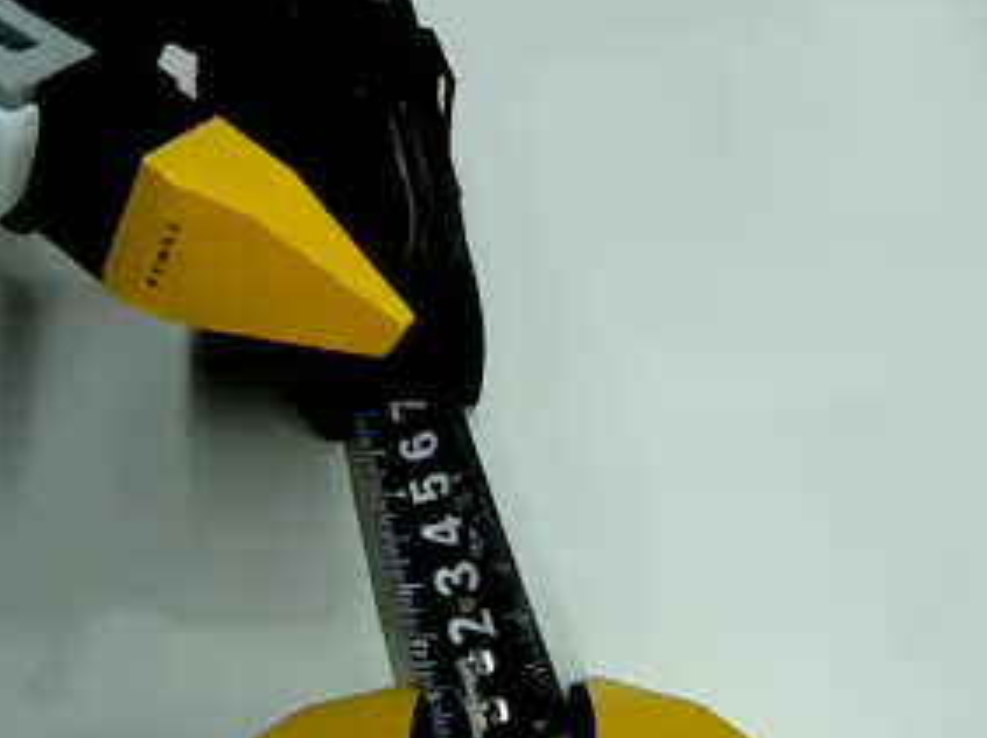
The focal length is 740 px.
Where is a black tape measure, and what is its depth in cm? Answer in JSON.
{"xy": [449, 585], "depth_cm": 12.3}
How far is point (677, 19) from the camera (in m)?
0.275
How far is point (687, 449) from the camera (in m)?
0.154
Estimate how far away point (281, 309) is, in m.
0.124
